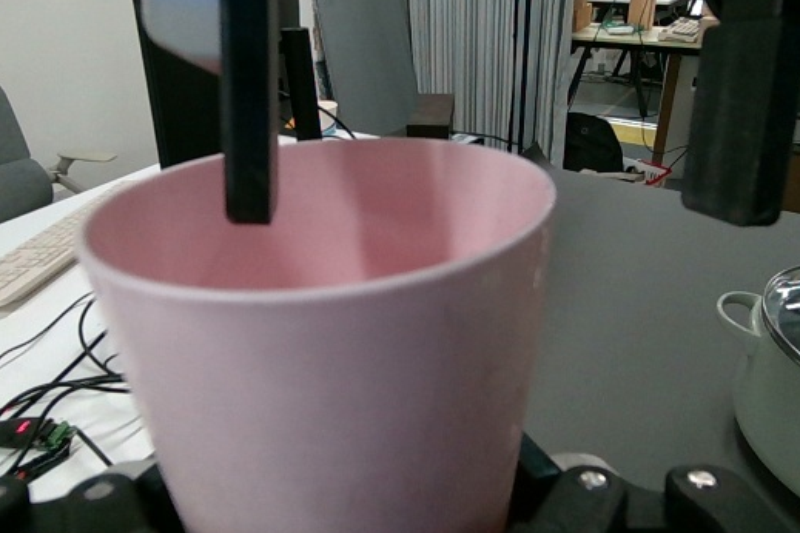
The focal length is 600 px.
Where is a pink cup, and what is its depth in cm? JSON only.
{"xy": [327, 361], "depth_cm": 6.4}
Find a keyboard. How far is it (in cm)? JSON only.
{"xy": [47, 254], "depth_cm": 93.8}
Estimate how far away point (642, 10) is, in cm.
255.2
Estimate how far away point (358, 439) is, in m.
0.07
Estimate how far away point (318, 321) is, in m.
0.06
